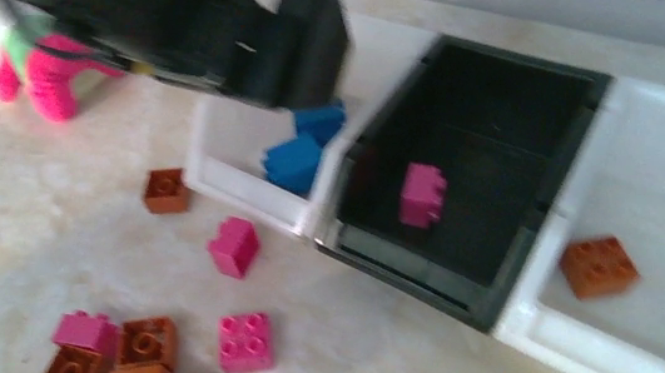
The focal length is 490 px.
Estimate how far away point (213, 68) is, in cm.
21.6
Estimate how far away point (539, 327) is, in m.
0.262
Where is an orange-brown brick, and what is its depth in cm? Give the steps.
Location: (599, 269)
Opposite edges: (594, 237), (603, 297)
Size in pixels = √((603 − 594)² + (297 − 237)²) = 61 px
True size ≈ 3.7 cm
Distance = focal length × true size / size in pixels = 490 × 3.7 / 61 = 29.7 cm
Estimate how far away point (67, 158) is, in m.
0.465
